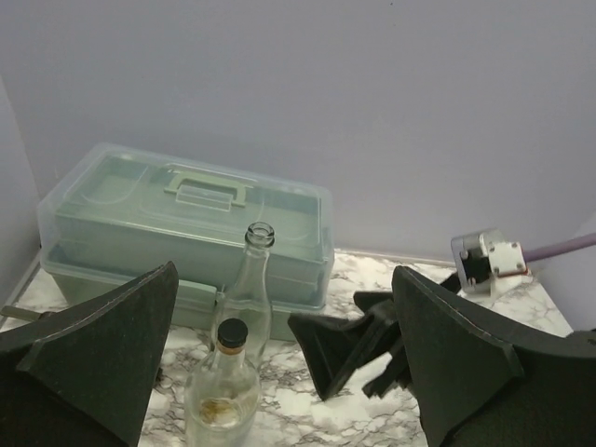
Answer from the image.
Q1. Seen from the camera, does the black cap @ (233, 331) have to move closer or farther to get over to the bare marble? Format: JSON
A1. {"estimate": "farther"}

Q2. If the robot picked up the bare marble and carried it over to the black cap @ (233, 331), would it move up or down in the image? Format: JSON
A2. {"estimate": "up"}

Q3. Is the width of the black cap @ (233, 331) under 0.54 in? Format: JSON
A3. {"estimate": false}

Q4. In the camera's frame, what displacement brings the bare marble @ (292, 418) to where the bottle @ (222, 391) is? Give left/right, up/down and forward/back. (Unit: inches) Use signs: + is right and down and forward. Format: JSON
A4. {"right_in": -2.9, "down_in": -4.3, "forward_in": -5.9}

